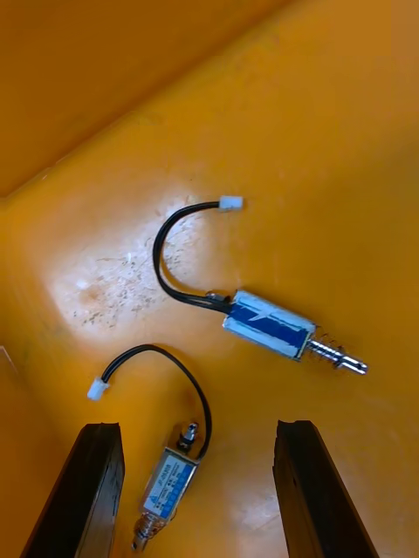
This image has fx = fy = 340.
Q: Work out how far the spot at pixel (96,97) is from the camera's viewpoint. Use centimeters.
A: 12.4 centimetres
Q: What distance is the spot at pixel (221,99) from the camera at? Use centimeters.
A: 13.0 centimetres
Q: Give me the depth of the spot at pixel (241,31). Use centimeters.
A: 12.6 centimetres
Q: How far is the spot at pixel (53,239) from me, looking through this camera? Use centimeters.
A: 14.3 centimetres
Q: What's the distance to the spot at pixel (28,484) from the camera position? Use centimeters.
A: 13.3 centimetres
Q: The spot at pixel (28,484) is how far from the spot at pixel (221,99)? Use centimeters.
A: 16.7 centimetres
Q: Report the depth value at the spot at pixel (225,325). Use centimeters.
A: 12.2 centimetres
